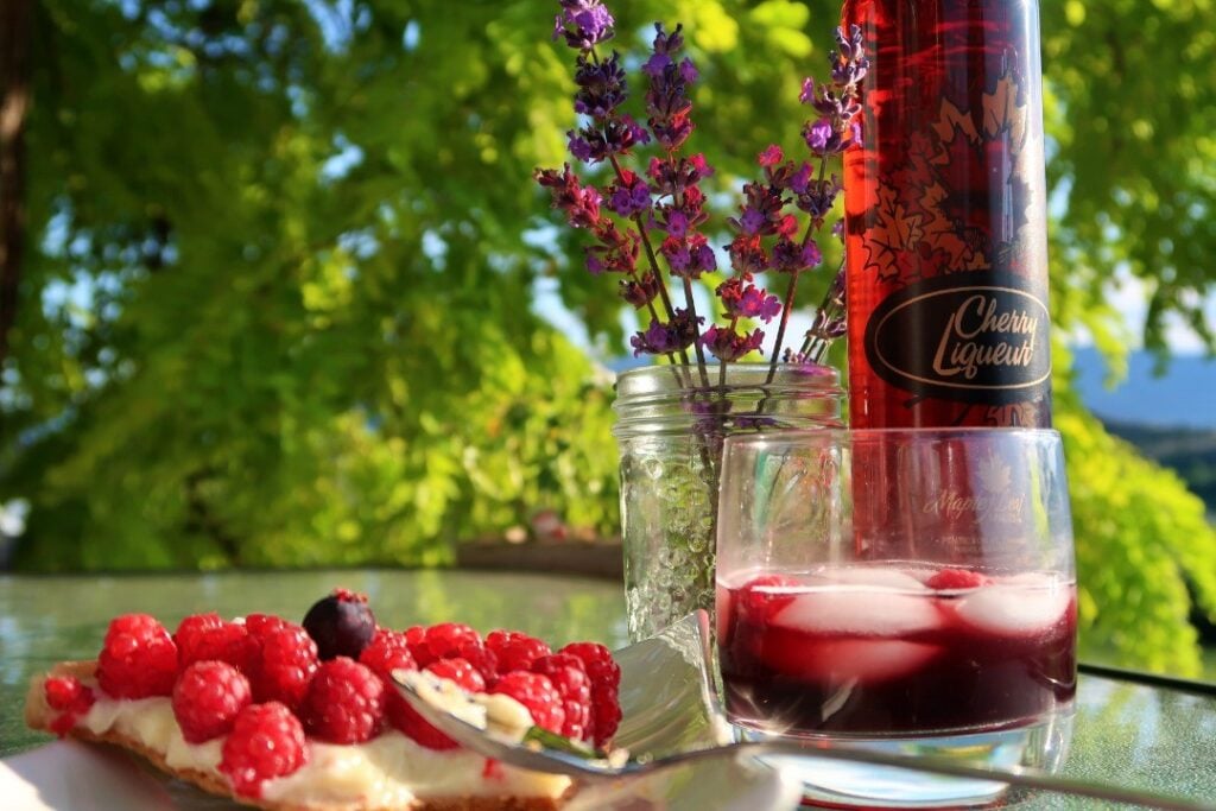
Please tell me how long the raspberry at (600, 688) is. 2.5 cm.
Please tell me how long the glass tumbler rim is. 7.7 cm.
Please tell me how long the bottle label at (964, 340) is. 4.7 cm.
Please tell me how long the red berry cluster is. 13.7 cm.
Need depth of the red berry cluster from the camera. 45.7 cm.
